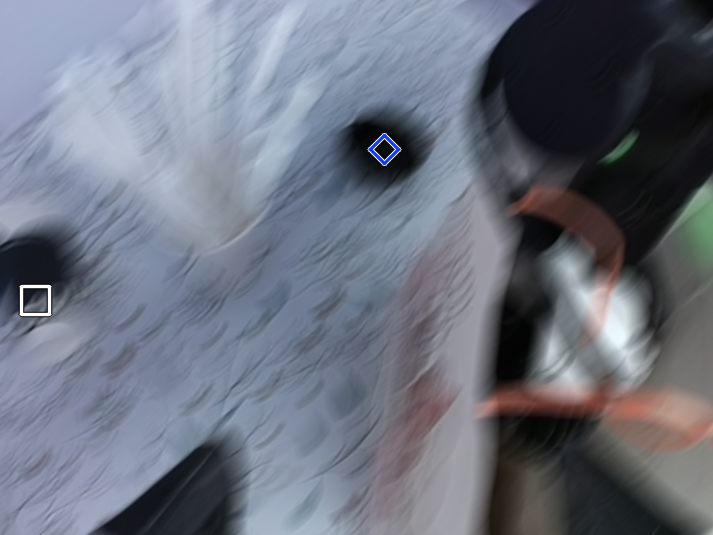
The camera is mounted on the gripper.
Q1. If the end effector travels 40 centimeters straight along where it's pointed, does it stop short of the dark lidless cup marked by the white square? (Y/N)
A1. N

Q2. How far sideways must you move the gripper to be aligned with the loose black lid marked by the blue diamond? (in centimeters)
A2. 1.5 to the left

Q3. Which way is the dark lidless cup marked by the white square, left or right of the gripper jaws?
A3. left

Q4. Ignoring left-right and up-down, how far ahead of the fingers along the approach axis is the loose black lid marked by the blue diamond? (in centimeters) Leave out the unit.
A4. 43.1

